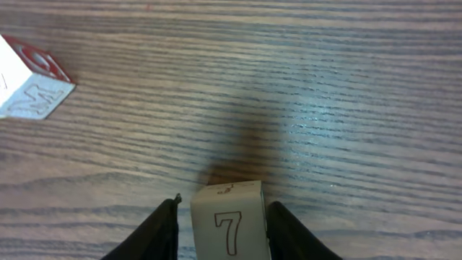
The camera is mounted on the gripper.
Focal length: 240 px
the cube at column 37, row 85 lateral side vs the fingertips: left
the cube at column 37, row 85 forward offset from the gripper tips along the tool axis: 0.047 m
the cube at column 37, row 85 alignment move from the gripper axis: left 0.100 m; up 0.042 m
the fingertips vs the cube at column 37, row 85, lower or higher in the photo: lower
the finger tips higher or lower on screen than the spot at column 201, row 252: higher
